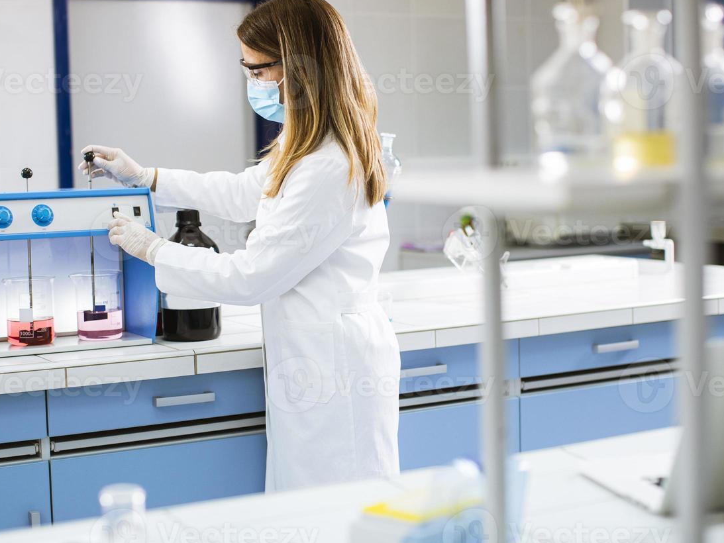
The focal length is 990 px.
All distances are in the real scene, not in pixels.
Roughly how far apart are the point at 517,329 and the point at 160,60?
281 cm

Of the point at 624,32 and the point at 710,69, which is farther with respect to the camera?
the point at 624,32

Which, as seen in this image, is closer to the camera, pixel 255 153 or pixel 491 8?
pixel 491 8

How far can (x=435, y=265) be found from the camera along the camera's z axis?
4.92 m

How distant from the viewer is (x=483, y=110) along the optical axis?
1.09 m

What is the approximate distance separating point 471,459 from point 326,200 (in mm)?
872

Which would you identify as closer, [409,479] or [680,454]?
[680,454]

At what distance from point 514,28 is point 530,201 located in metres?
4.85

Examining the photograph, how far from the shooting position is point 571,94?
1.01 m

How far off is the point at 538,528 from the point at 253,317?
5.19 feet

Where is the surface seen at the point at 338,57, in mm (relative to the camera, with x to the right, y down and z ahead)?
(-49, -454, 2080)

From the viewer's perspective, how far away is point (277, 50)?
2.13 meters

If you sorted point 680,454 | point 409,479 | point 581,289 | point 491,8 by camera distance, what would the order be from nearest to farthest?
point 680,454 < point 491,8 < point 409,479 < point 581,289

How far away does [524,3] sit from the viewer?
5.51 m

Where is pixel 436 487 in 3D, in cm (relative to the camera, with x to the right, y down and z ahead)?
(9, 26, 120)

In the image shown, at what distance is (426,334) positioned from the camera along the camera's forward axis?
8.19ft

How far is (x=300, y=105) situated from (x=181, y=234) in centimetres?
44

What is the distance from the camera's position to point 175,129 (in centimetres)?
482

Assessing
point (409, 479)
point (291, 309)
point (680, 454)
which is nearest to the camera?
point (680, 454)

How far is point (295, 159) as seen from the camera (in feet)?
6.82

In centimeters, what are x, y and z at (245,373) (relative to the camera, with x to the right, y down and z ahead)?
(-27, 24, 230)

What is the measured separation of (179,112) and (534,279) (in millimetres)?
2311

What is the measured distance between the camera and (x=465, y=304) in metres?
2.96
